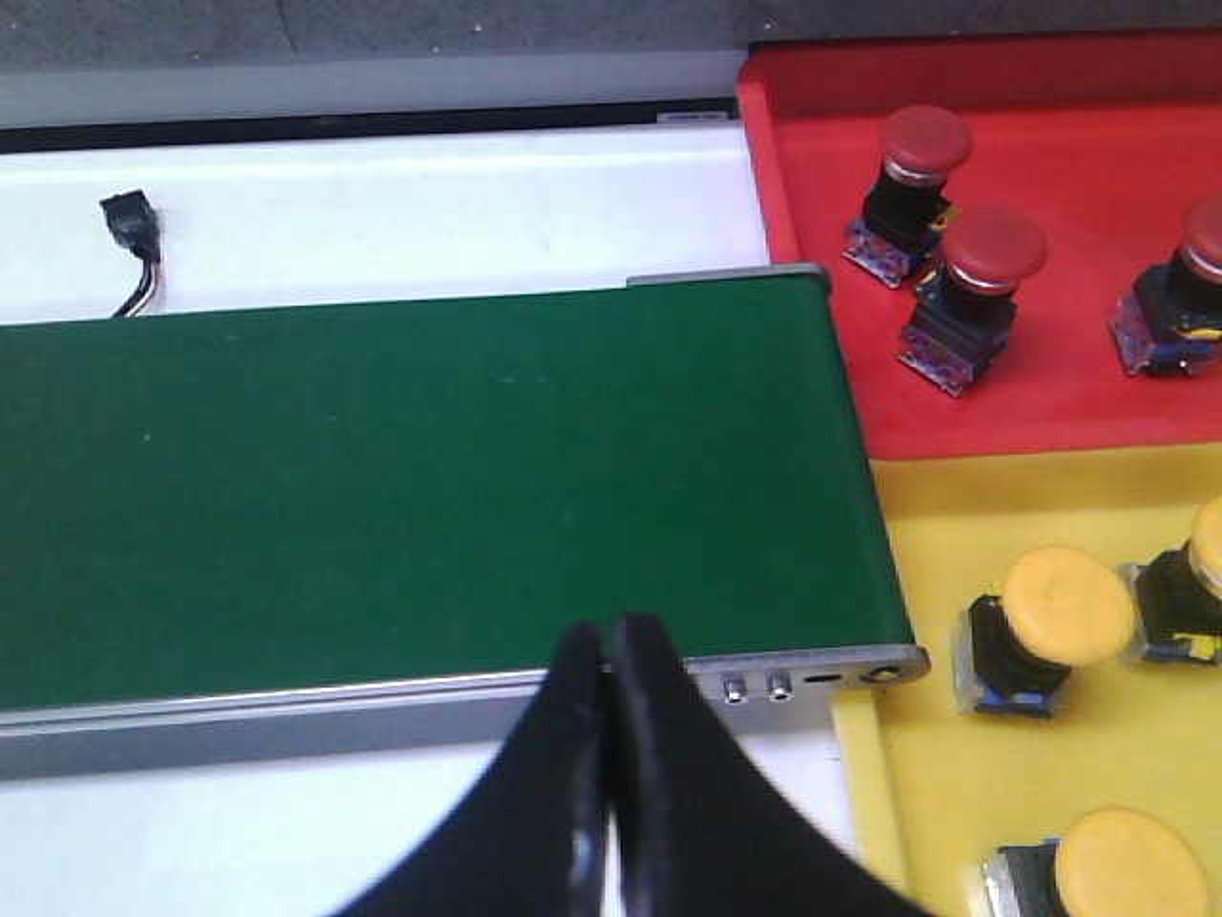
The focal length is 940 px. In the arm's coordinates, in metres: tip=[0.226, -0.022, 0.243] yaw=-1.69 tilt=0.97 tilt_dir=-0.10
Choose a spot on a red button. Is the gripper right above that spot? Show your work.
Red button: at (1203, 224)
Where the gripper would land: below the picture
Gap right in the picture ~ 0.218 m
Gap up in the picture ~ 0.229 m
Picture right, in the arm's axes = (cos(yaw), sin(yaw)) = (cos(-1.69), sin(-1.69)) = (-0.119, -0.993)
Picture up, in the arm's axes = (-sin(yaw), cos(yaw)) = (0.993, -0.119)
Move = gap right * picture right + gap up * picture up = 0.218 * (-0.119, -0.993) + 0.229 * (0.993, -0.119) = (0.201, -0.244) m
Goal = tip + move = (0.226, -0.022) + (0.201, -0.244) = (0.427, -0.266) m
Distance to move = sqrt(0.201**2 + (-0.244)**2) = 0.316 m
Lined up (within 0.02 m)? 0.316 >= 0.02, so no
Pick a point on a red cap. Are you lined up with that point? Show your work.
Red cap: at (927, 138)
Where the gripper would land: below the picture
Gap right in the picture ~ 0.125 m
Gap up in the picture ~ 0.282 m
Picture right, in the arm's axes = (cos(yaw), sin(yaw)) = (cos(-1.69), sin(-1.69)) = (-0.119, -0.993)
Picture up, in the arm's axes = (-sin(yaw), cos(yaw)) = (0.993, -0.119)
Move = gap right * picture right + gap up * picture up = 0.125 * (-0.119, -0.993) + 0.282 * (0.993, -0.119) = (0.265, -0.158) m
Goal = tip + move = (0.226, -0.022) + (0.265, -0.158) = (0.491, -0.180) m
Distance to move = sqrt(0.265**2 + (-0.158)**2) = 0.309 m
Lined up (within 0.02 m)? 0.309 >= 0.02, so no
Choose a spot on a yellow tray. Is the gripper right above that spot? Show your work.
Yellow tray: at (948, 784)
Where the gripper would land: below the picture
Gap right in the picture ~ 0.102 m
Gap up in the picture ~ 0.046 m
Picture right, in the arm's axes = (cos(yaw), sin(yaw)) = (cos(-1.69), sin(-1.69)) = (-0.119, -0.993)
Picture up, in the arm's axes = (-sin(yaw), cos(yaw)) = (0.993, -0.119)
Move = gap right * picture right + gap up * picture up = 0.102 * (-0.119, -0.993) + 0.046 * (0.993, -0.119) = (0.034, -0.107) m
Goal = tip + move = (0.226, -0.022) + (0.034, -0.107) = (0.260, -0.129) m
Distance to move = sqrt(0.034**2 + (-0.107)**2) = 0.112 m
Lined up (within 0.02 m)? 0.112 >= 0.02, so no
